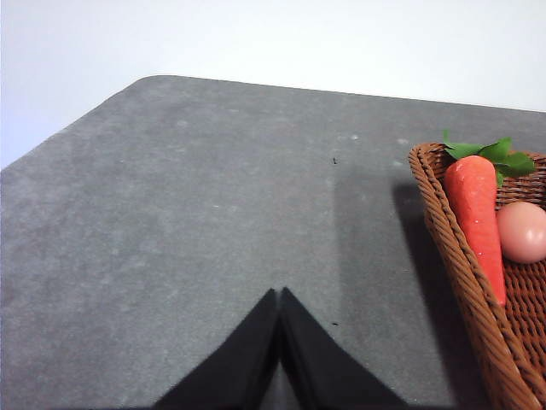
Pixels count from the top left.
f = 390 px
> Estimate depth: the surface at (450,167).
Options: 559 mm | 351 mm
351 mm
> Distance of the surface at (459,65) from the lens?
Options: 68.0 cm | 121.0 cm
68.0 cm
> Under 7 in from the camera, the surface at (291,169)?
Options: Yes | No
No
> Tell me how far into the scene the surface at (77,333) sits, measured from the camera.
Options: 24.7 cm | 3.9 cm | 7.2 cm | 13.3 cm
24.7 cm
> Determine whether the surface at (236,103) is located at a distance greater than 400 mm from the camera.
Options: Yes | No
Yes
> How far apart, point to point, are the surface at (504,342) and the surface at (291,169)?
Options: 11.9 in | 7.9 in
11.9 in
